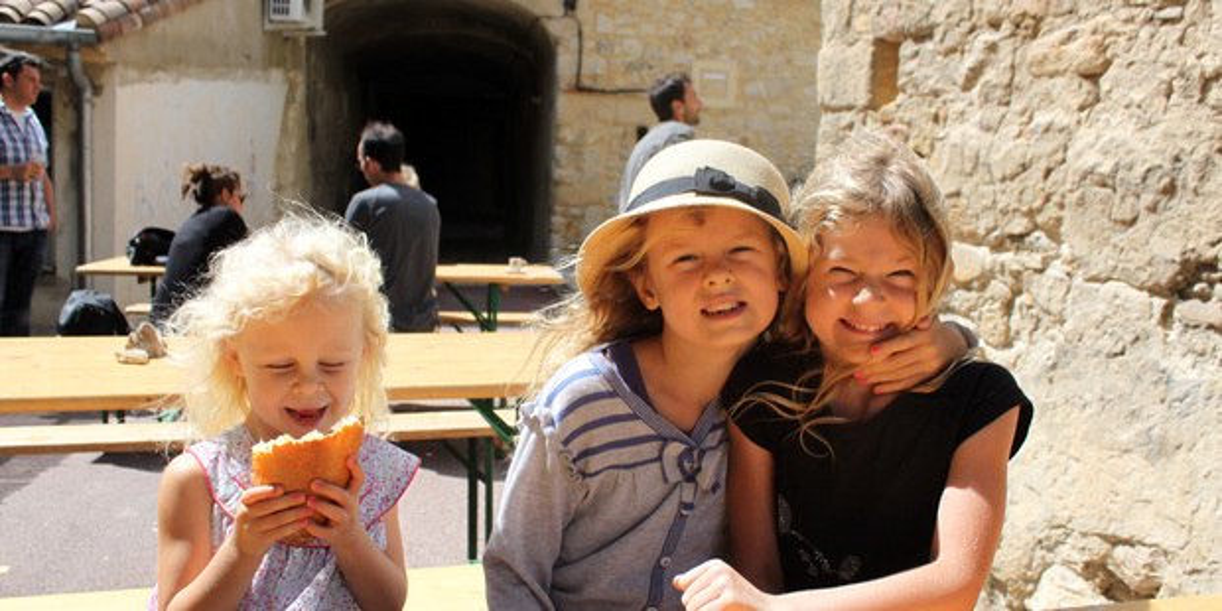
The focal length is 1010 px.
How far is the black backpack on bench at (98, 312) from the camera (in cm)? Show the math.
Endpoints: (56, 324), (129, 324)
Real size ≈ 35.5 cm
Size in pixels = 129 - 56 = 73 px
Distance from the camera = focal length · real size / size in pixels = 1010 · 35.5 / 73 = 491.2 cm
